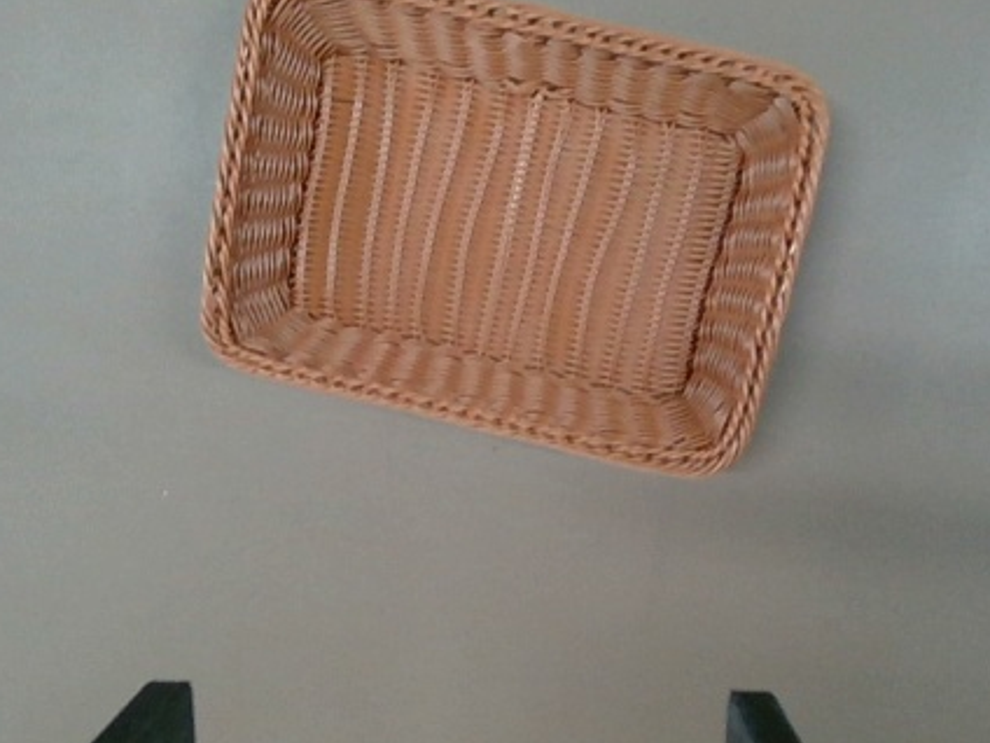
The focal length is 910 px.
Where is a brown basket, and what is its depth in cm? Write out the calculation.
Pixel: (507, 218)
Endpoints: (226, 151), (789, 284)
Span in the image = √((789 − 226)² + (284 − 151)²) = 578 px
Actual span ≈ 34.3 cm
Depth = focal length × actual span / span in the image = 910 × 34.3 / 578 = 54.0 cm
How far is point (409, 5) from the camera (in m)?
0.523
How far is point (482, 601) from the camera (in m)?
0.637
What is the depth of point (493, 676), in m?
0.646
